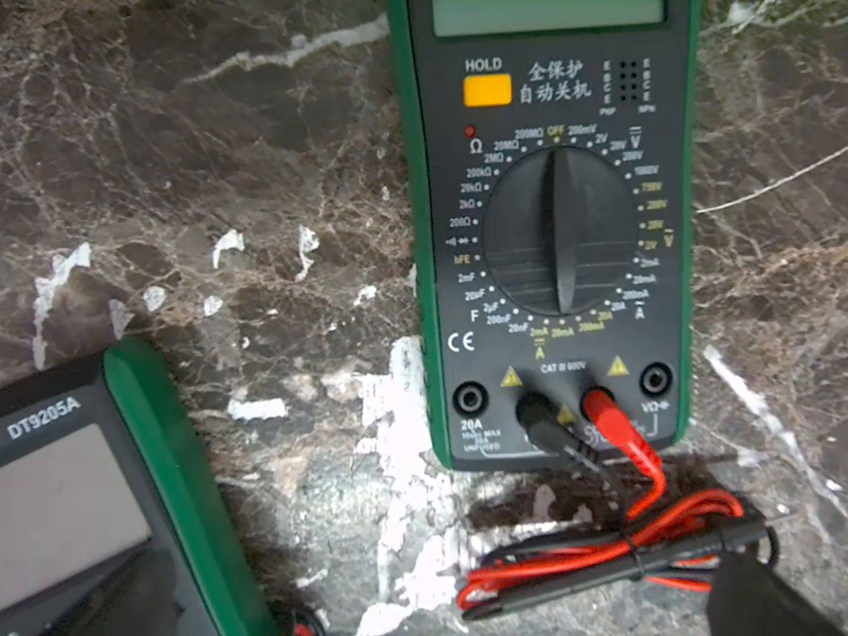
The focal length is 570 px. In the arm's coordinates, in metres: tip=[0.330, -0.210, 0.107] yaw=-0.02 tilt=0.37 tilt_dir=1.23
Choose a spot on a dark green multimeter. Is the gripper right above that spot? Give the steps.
Dark green multimeter: at (553, 135)
Going straight down, the gripper lands at: (406, 389)
Error right in the picture ≈ 0.039 m
Error up in the picture ≈ 0.075 m
Picture right, in the arm's axes = (cos(yaw), sin(yaw)) = (cos(-0.02), sin(-0.02)) = (1.000, -0.020)
Picture up, in the arm's axes = (-sin(yaw), cos(yaw)) = (0.020, 1.000)
Move = error right × picture right + error up × picture up = 0.039 × (1.000, -0.020) + 0.075 × (0.020, 1.000) = (0.041, 0.074) m
New position = tip + move = (0.330, -0.210) + (0.041, 0.074) = (0.371, -0.136) m
Distance to move = √(0.041² + 0.074²) = 0.085 m
Lined up (within 0.02 m)? 0.085 ≥ 0.02, so no
